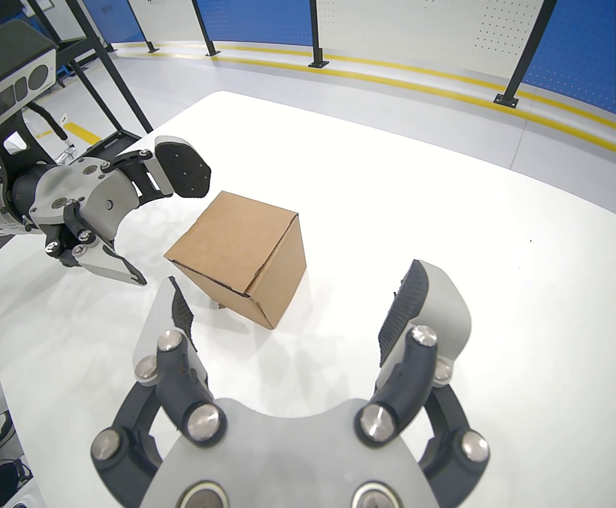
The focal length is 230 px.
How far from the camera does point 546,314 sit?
0.199 m

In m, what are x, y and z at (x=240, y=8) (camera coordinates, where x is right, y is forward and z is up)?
(-0.507, 1.925, 2.266)

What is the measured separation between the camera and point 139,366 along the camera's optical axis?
8.0 centimetres

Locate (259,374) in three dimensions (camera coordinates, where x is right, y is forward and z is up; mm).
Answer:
(-34, 210, -101)

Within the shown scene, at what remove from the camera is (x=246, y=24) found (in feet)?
6.627

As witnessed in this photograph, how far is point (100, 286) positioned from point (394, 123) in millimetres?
1654

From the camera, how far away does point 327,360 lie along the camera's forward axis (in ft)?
0.682

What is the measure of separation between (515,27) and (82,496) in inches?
88.76

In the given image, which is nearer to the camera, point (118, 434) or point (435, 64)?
point (118, 434)

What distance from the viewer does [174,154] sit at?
19.6 centimetres

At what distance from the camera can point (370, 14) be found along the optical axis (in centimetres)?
147.7

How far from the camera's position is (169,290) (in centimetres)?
10.6

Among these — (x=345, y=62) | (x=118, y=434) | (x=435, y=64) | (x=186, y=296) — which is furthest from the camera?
(x=345, y=62)

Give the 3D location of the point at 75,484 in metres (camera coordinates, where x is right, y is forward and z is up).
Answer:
(-0.186, 0.183, -0.187)

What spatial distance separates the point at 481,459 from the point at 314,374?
15.5 cm

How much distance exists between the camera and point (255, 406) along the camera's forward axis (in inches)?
7.77

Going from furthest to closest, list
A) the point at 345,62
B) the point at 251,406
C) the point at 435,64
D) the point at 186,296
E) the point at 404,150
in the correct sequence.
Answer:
the point at 345,62
the point at 435,64
the point at 404,150
the point at 186,296
the point at 251,406

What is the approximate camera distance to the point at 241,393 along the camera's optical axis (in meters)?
0.204

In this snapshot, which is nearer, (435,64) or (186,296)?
(186,296)

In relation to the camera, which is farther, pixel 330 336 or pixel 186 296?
pixel 186 296

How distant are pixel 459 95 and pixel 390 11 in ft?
2.399

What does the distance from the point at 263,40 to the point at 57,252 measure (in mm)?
2810

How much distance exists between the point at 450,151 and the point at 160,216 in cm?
42.7
